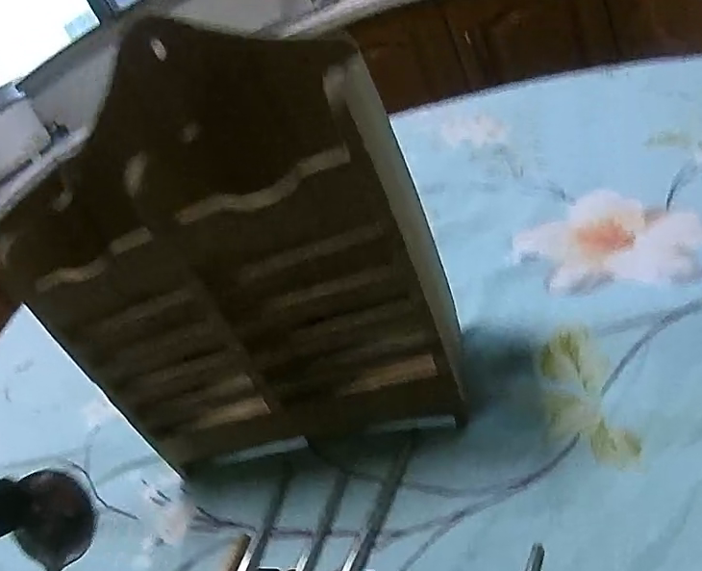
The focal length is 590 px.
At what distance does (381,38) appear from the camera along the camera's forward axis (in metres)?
1.25

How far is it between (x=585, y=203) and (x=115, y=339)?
10.13 inches

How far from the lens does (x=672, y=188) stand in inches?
12.00

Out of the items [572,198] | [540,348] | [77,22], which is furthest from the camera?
[77,22]

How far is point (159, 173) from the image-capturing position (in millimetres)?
194

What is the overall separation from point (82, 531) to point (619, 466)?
18.9cm

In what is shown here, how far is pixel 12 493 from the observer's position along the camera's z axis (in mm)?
174

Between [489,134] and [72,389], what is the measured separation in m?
0.36

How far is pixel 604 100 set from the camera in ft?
1.43

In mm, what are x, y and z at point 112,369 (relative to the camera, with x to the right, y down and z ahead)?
(-98, 32, 230)

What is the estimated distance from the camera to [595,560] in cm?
15.7

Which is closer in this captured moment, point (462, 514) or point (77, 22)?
point (462, 514)

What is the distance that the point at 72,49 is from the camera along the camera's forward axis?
188.1cm

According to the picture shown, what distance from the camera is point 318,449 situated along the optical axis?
243mm

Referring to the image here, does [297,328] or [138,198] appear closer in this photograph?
[138,198]

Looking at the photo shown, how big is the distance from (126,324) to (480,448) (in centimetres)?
14.2

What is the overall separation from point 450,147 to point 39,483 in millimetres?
369

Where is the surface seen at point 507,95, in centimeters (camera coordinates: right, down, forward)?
(13.9, -17.6, 50.6)

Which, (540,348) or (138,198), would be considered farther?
(540,348)

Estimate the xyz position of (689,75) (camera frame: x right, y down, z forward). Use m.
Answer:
(0.287, -0.198, 0.430)

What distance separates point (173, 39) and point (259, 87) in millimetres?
41

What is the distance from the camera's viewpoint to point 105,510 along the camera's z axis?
263 millimetres

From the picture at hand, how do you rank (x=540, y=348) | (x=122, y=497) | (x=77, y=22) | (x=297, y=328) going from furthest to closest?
(x=77, y=22) → (x=122, y=497) → (x=540, y=348) → (x=297, y=328)
